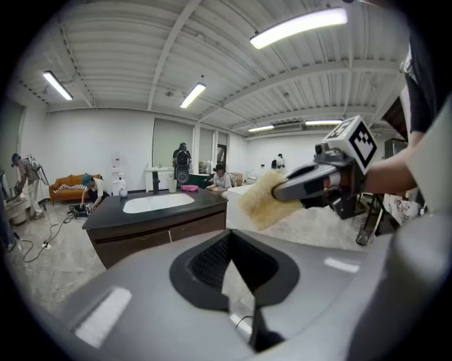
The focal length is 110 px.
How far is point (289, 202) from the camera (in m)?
0.15
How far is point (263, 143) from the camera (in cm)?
497.6
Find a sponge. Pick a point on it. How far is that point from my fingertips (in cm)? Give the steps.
Where the fingertips would meet: pixel (234, 228), depth ≈ 11.0 cm
Sponge: pixel (258, 203), depth ≈ 16.6 cm
Forward = object depth - fingertip depth = 16.6 - 11.0 = 5.6 cm
Right of the fingertips ≈ 4.1 cm
Down from the fingertips ≈ -1.5 cm
Straight-line distance = sqrt(forward^2 + right^2 + down^2) = sqrt(5.6^2 + 4.1^2 + (-1.5)^2) = 7.1 cm
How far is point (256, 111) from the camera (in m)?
3.27
